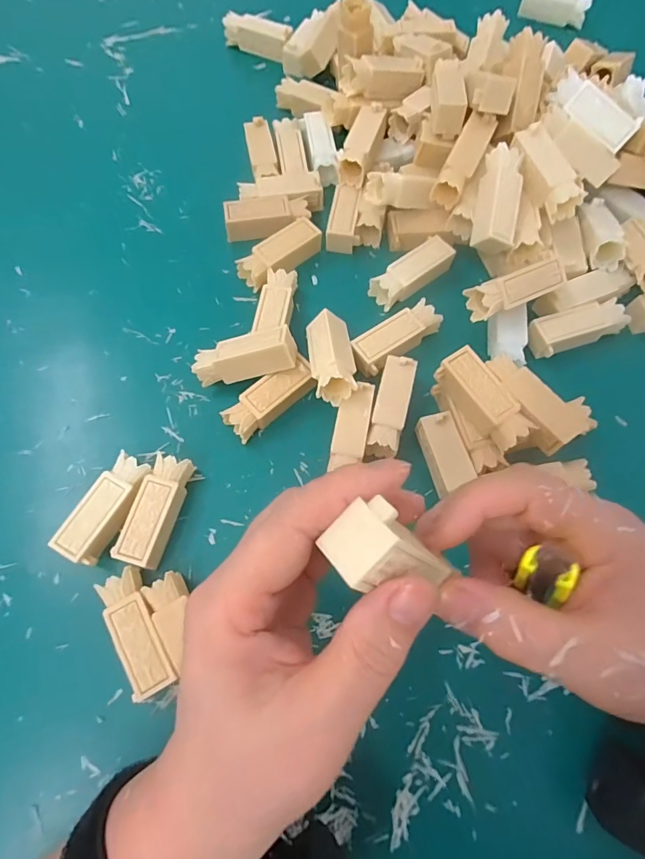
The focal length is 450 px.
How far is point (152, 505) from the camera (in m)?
0.244
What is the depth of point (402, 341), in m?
0.286
